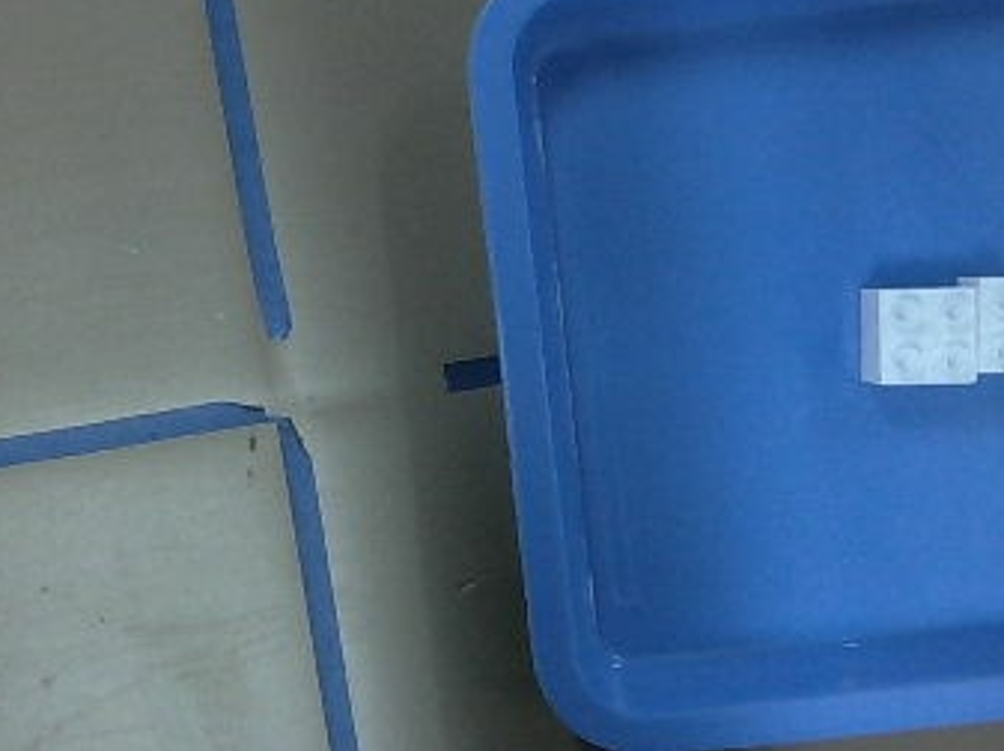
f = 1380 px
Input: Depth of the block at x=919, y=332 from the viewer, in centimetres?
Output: 45.8 centimetres
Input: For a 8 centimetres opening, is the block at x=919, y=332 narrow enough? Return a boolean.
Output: true
